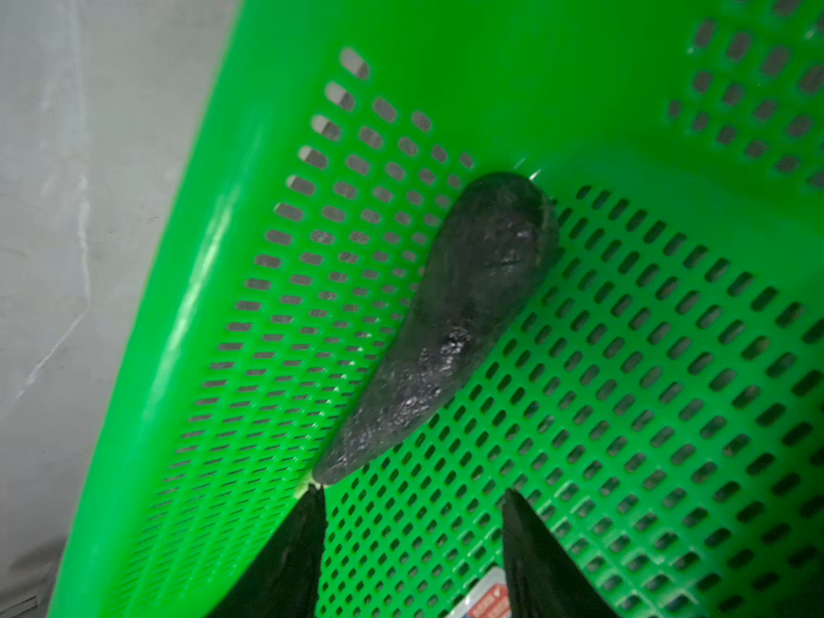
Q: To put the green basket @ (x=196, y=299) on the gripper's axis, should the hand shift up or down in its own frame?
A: up
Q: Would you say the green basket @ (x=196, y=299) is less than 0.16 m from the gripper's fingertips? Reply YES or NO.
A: YES
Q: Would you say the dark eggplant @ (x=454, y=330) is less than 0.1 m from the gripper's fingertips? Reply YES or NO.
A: YES
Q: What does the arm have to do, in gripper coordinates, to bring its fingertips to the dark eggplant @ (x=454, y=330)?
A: right by 0.011 m, up by 0.030 m, forward by 0.038 m
